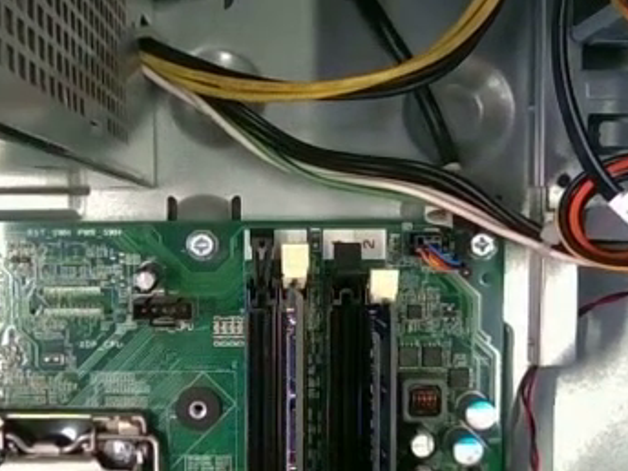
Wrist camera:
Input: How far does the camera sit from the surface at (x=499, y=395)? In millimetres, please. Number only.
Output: 194
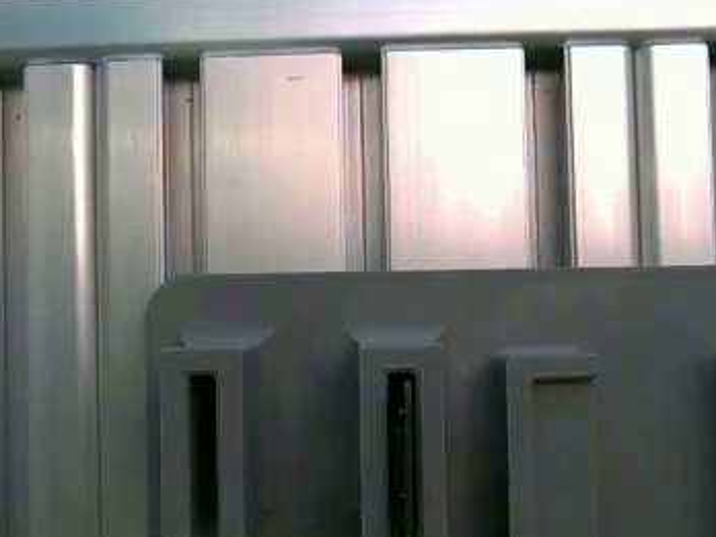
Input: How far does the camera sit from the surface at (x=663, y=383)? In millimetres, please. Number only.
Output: 169
